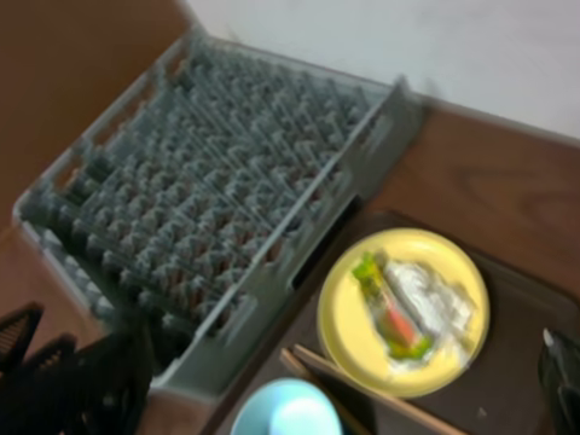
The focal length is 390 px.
Input: Right or left: which way to slide the gripper toward the round light blue bowl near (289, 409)?
Output: left
Input: What vertical offset, in the gripper frame, lies between the round light blue bowl and the gripper's approach axis (inches)? Number only. Positive means up.
Output: -11.5
Input: how far forward along the gripper's pointing direction is the round light blue bowl relative to the finger tips
Answer in inches. Number only.
Output: 8.8
